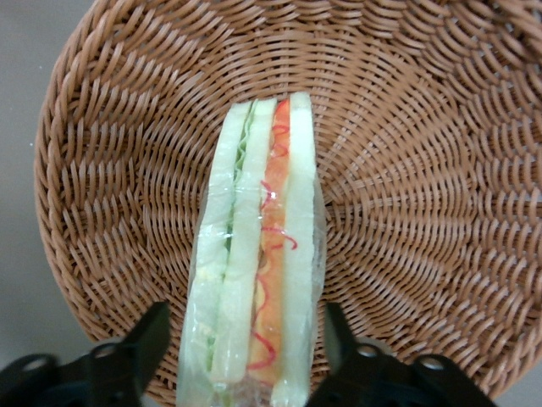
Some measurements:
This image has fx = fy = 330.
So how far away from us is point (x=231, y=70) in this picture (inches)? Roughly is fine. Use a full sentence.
Point (x=231, y=70) lies at roughly 8in from the camera.
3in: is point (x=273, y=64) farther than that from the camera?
yes
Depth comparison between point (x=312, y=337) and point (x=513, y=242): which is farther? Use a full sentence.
Checking point (x=312, y=337) against point (x=513, y=242), the farther from the camera turns out to be point (x=513, y=242).
